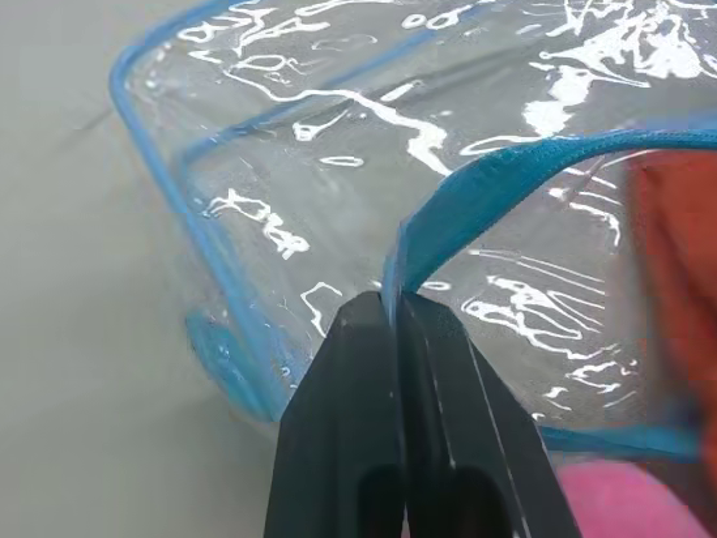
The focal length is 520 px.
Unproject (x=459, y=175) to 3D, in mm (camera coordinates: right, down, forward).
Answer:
(18, -17, 94)

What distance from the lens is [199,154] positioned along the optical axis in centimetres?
22.6

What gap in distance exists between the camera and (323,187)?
0.674 ft

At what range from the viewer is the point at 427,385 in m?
0.067

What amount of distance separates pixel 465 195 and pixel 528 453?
0.046 metres

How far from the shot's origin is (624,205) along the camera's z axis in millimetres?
182

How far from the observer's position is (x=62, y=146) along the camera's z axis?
0.817 feet

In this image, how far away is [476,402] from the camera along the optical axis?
65 millimetres

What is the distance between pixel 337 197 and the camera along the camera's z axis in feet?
0.657

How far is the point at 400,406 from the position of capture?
0.208 ft

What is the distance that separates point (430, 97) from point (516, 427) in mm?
197

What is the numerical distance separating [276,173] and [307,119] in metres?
0.034

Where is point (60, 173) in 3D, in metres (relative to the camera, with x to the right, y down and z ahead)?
(-0.139, -0.045, 0.239)

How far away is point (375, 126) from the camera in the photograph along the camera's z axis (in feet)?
0.739

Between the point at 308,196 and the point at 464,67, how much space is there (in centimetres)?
10.4

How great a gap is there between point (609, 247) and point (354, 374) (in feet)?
0.452

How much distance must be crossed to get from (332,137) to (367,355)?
169mm

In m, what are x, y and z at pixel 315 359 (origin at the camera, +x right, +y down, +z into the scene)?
(-0.006, 0.013, 0.073)
